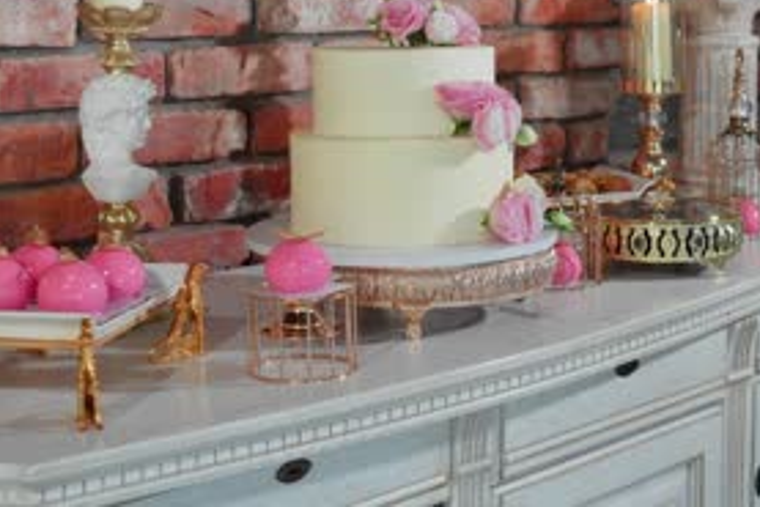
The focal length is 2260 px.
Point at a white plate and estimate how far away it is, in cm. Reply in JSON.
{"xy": [404, 256], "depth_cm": 230.1}
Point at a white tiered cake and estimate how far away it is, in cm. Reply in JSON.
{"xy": [393, 152], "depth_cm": 232.3}
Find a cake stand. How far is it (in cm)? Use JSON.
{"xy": [432, 272], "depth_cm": 228.3}
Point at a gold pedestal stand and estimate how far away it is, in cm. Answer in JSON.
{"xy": [119, 61], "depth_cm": 237.2}
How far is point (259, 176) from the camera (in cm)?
281.0
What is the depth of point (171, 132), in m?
2.693
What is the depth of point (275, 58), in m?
2.810
